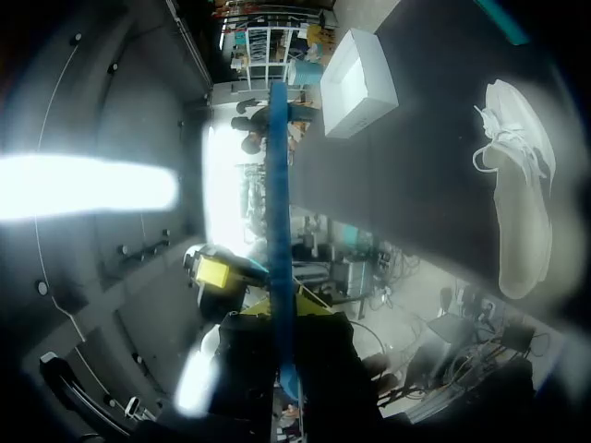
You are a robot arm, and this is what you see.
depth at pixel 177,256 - 371 cm
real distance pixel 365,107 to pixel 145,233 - 369 cm
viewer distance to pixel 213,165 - 439 cm
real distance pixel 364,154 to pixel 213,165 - 447 cm
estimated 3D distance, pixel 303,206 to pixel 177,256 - 325 cm
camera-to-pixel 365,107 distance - 44 cm
